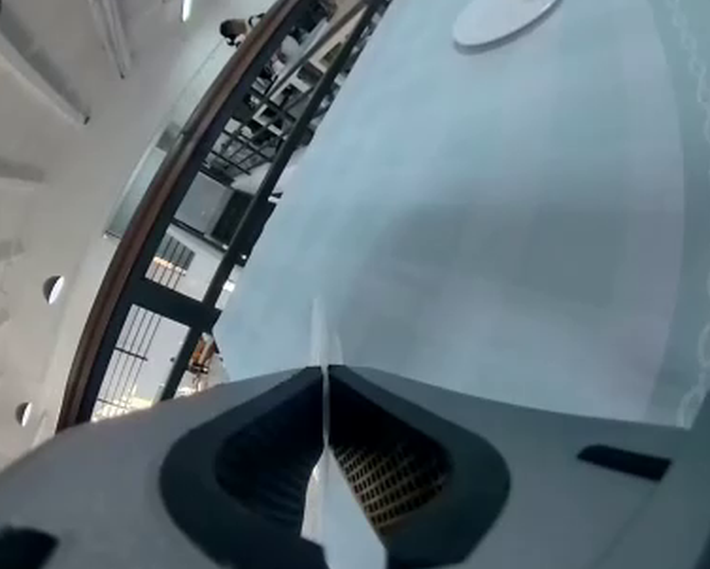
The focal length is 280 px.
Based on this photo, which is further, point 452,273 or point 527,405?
point 452,273

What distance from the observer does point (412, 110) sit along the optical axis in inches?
11.87

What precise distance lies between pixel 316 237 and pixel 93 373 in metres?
0.61

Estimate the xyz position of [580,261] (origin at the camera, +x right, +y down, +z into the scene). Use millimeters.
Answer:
(122, -7, 137)

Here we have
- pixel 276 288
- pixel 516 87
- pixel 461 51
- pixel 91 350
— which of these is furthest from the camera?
pixel 91 350

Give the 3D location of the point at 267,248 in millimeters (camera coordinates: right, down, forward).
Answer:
(-151, -60, 476)

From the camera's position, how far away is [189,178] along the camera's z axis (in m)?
0.52

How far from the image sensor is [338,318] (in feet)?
0.89

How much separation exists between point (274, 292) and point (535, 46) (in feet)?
1.36

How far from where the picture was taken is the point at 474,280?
183mm

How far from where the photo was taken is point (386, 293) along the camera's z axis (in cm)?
23.8

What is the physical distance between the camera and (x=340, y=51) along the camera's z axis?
64.7 centimetres

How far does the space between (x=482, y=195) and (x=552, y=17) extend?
208 mm

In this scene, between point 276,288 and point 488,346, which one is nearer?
point 488,346

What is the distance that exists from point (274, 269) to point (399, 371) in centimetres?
27.8

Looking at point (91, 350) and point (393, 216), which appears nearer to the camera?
point (393, 216)

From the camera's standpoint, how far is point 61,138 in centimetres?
299.4

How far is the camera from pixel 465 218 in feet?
0.67

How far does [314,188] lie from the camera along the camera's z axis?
428 mm

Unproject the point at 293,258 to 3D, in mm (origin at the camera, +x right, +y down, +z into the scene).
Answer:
(-84, -35, 387)

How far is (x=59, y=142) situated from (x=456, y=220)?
6256 millimetres

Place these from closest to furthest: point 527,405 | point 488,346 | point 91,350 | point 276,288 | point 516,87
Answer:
point 527,405
point 488,346
point 516,87
point 276,288
point 91,350

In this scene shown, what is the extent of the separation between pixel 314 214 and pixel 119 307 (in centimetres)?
47.6
